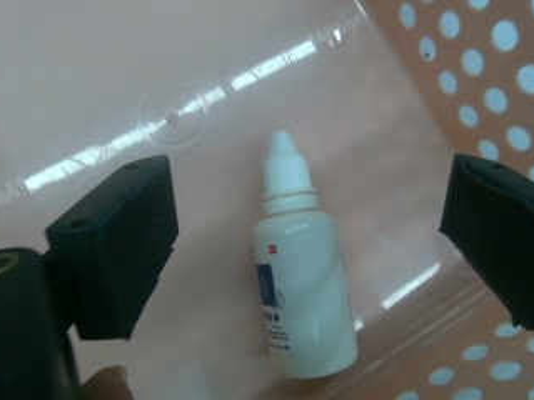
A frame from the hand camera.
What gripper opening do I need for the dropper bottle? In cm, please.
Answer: 2.9 cm
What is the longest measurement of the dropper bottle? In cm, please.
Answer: 8.4 cm
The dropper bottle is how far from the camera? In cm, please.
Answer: 11.9 cm
